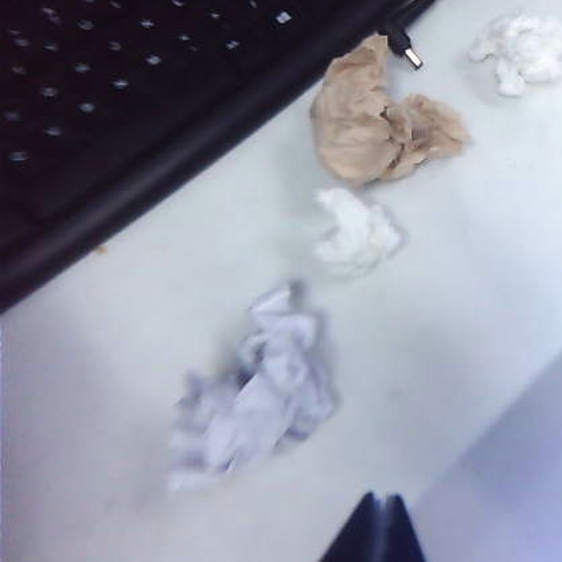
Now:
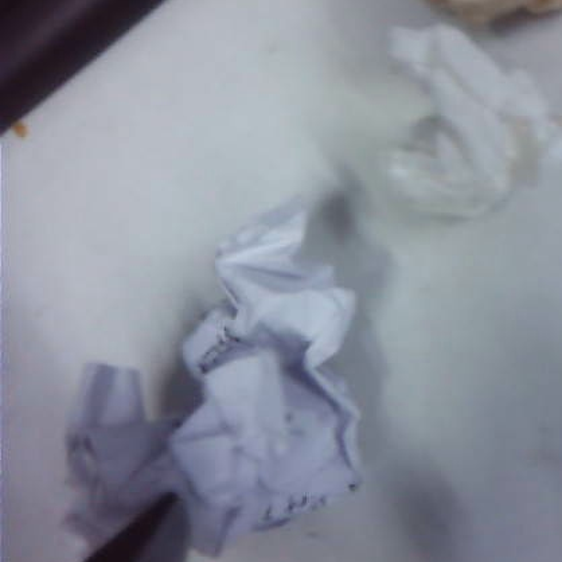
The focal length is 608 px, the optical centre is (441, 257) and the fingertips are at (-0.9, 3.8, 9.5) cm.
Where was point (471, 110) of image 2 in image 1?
[352, 222]
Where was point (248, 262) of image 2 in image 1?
[265, 309]
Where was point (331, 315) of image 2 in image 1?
[308, 327]
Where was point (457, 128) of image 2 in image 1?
[346, 230]
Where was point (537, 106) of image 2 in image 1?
[383, 220]
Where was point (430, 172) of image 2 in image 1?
[334, 250]
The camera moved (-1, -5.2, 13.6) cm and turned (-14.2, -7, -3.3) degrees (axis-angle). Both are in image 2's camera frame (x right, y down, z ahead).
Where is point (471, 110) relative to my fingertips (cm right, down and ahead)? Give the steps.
Same point in image 1: (352, 222)
Lens distortion: small
With the camera's turn undone = (352, 222) rotated by (14.2, 7, 3.3) degrees = (432, 63)
Parallax in y = 63 − 110 = -47 px
Pixels from centre = 63 − 257 = -194 px
Depth = (focal length × move down − pixels from centre × move ahead) ÷ parallax = (608 × (-5.2) − (-194) × 13.6) ÷ (-47) = (-3161.6 − (-2638.4)) ÷ (-47) = -523.2 ÷ (-47) = 11.1 cm
Right of the camera = (x − centre x) × depth ÷ focal length = (471 − 441) × 11.1 ÷ 608 = 0.5 cm
Down from the camera = (y − centre y) × depth ÷ focal length = (110 − 257) × 11.1 ÷ 608 = -2.7 cm
From the fingertips = (right, down, depth) − fingertips = (0.5, -2.7, 11.1) − (-0.9, 3.8, 9.5) = (1.4, -6.5, 1.6) cm
If I closed now, would that point be between the fingertips? no
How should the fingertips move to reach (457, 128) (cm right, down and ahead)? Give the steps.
Same point in image 1: (346, 230)
Lens distortion: small
With the camera's turn undone = (346, 230) rotated by (14.2, 7, 3.3) degrees = (425, 72)
Parallax in y = 72 − 128 = -56 px
Pixels from centre = 72 − 257 = -185 px
Depth = (focal length × move down − pixels from centre × move ahead) ÷ parallax = (608 × (-5.2) − (-185) × 13.6) ÷ (-56) = (-3161.6 − (-2516)) ÷ (-56) = -645.6 ÷ (-56) = 11.5 cm
Right of the camera = (x − centre x) × depth ÷ focal length = (457 − 441) × 11.5 ÷ 608 = 0.3 cm
Down from the camera = (y − centre y) × depth ÷ focal length = (128 − 257) × 11.5 ÷ 608 = -2.4 cm
From the fingertips = (right, down, depth) − fingertips = (0.3, -2.4, 11.5) − (-0.9, 3.8, 9.5) = (1.2, -6.2, 2.0) cm
If I closed now, would that point be between the fingertips? no
